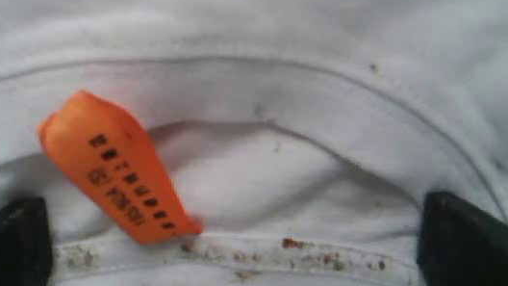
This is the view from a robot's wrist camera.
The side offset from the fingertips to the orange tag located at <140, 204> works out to 2.2 centimeters to the left.
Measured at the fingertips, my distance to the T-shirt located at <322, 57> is 4.9 centimeters.
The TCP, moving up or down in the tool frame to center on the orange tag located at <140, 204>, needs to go 1.2 centimeters up.
